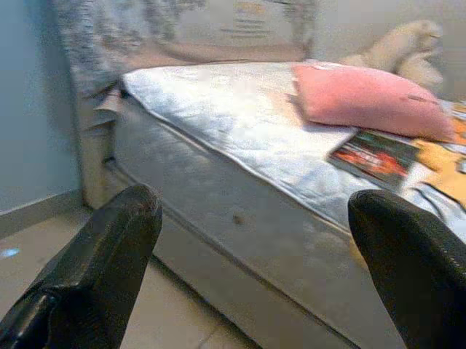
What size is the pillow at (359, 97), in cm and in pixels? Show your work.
True size ≈ 34.7 cm
Endpoints: (296, 88), (441, 109)
Apparent size = sqrt((441 - 296)^2 + (109 - 88)^2) = 147 px
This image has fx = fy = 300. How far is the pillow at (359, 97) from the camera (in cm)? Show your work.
Distance = focal length * true size / apparent size = 300 * 34.7 / 147 = 70.8 cm
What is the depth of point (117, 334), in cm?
7.1
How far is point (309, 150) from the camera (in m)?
0.607
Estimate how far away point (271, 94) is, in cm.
86.9
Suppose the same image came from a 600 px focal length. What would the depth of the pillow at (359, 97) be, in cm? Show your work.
Distance = focal length * true size / apparent size = 600 * 34.7 / 147 = 141.6 cm
